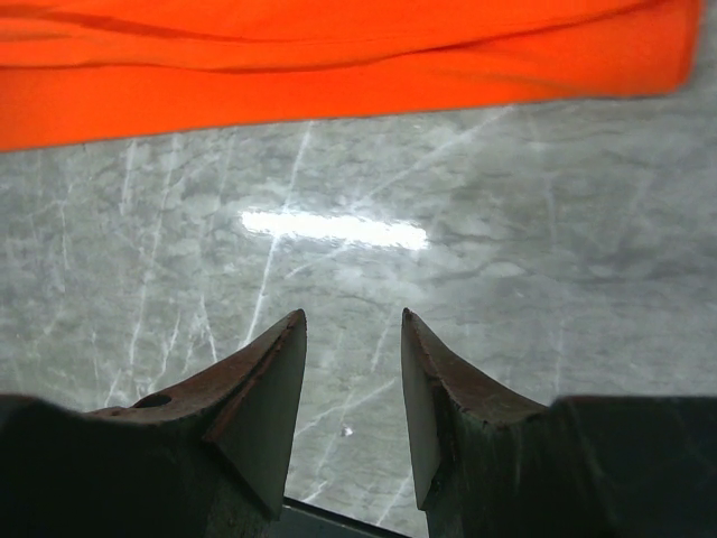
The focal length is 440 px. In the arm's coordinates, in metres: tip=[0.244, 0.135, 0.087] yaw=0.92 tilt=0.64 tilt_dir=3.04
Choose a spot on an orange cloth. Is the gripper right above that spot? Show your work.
Orange cloth: at (93, 70)
Spot straight below the gripper: (414, 256)
Error right in the image ≈ -0.184 m
Error up in the image ≈ 0.090 m
Image right, in the arm's axes = (cos(yaw), sin(yaw)) = (cos(0.92), sin(0.92)) = (0.606, 0.796)
Image up, in the arm's axes = (-sin(yaw), cos(yaw)) = (-0.796, 0.606)
Move = error right × image right + error up × image up = -0.184 × (0.606, 0.796) + 0.090 × (-0.796, 0.606) = (-0.183, -0.092) m
New position = tip + move = (0.244, 0.135) + (-0.183, -0.092) = (0.061, 0.043) m
Distance to move = √((-0.183)² + (-0.092)²) = 0.205 m
Lined up (within 0.02 m)? 0.205 ≥ 0.02, so no
